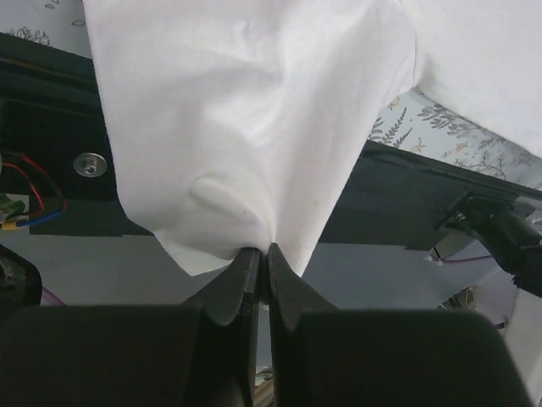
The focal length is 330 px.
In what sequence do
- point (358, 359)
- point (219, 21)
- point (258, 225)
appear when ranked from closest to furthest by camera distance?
point (358, 359)
point (258, 225)
point (219, 21)

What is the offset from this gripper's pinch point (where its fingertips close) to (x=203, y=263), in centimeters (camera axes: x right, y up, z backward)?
(-2.7, -0.8, -0.6)

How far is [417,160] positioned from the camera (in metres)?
0.34

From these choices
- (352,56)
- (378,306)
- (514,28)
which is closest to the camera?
(352,56)

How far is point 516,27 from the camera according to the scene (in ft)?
0.82

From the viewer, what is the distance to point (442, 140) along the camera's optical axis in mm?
329

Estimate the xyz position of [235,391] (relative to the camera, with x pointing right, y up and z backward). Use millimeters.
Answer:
(-6, -35, -62)

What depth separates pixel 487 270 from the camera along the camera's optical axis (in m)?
0.69

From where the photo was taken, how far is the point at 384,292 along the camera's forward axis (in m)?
0.59

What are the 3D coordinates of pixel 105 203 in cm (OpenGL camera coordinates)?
(-12.0, 0.2, -25.0)

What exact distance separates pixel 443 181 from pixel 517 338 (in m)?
0.24

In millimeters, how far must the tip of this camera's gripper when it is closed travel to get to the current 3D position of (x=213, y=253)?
22

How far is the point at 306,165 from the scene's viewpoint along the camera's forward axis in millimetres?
192

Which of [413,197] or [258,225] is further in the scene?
[413,197]

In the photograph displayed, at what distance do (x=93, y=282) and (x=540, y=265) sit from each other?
506mm

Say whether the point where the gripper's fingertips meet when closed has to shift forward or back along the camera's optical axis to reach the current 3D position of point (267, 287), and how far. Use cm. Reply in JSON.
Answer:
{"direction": "back", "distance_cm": 5.9}

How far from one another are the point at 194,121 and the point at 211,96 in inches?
0.67

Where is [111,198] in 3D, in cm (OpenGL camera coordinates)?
(-11.5, 0.6, -24.8)

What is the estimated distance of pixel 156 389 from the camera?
1.15 inches

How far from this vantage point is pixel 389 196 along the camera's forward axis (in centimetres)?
36.9

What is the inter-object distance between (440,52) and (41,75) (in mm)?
260

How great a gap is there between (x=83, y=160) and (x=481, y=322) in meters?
0.23

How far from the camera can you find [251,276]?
9.9 cm

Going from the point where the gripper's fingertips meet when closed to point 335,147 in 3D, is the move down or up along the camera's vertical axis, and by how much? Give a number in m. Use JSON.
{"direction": "up", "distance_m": 0.053}

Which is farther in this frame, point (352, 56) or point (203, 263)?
point (352, 56)

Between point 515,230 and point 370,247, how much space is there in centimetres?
19.6
